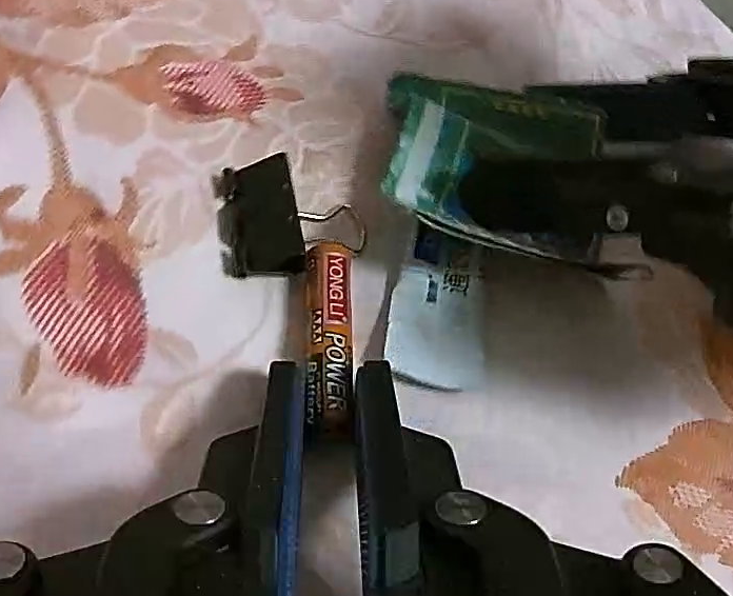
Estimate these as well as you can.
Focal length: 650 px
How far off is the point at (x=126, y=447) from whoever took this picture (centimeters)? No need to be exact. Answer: around 11 cm
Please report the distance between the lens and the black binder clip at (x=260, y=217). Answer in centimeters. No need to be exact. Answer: around 14 cm
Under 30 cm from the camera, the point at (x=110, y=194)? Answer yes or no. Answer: yes
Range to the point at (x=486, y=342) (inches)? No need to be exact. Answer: around 6 in
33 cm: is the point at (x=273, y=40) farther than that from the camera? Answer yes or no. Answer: no
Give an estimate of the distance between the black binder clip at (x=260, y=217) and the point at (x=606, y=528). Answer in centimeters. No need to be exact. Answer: around 10 cm
